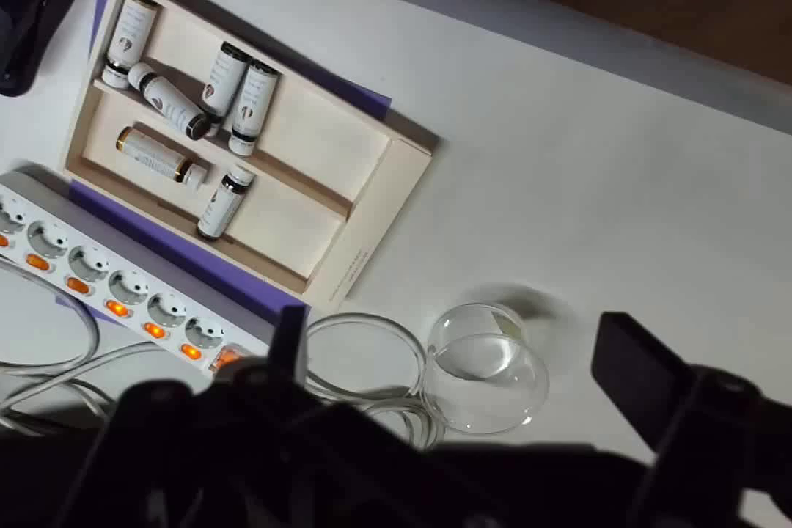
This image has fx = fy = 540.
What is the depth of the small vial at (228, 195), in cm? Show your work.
Actual span ≈ 7.7 cm
Edges: (205, 237), (244, 168)
Span in pixels = √((244 − 205)² + (237 − 168)²) = 79 px
Distance = focal length × actual span ÷ span in pixels = 540 × 7.7 ÷ 79 = 52.6 cm
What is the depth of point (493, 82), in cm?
45.8
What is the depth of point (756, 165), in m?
0.474
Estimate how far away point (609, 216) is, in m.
0.502
